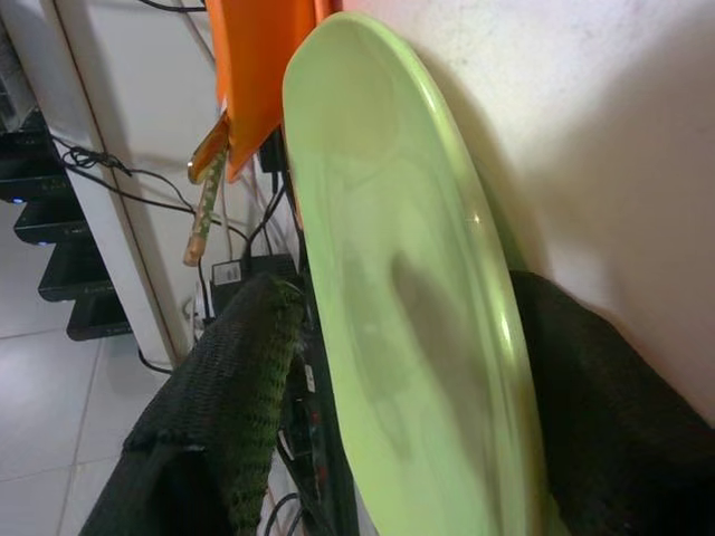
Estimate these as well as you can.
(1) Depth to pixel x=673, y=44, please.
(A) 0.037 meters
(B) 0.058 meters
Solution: B
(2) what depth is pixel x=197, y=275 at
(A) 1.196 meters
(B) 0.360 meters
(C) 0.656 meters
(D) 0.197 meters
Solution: C
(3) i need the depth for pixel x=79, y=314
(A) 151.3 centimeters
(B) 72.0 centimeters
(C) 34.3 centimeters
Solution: B
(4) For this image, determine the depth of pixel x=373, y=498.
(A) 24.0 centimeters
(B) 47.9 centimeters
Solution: A
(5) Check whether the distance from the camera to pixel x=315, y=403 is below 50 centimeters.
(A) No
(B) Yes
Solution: B
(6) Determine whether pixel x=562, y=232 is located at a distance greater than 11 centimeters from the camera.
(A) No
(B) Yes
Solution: A
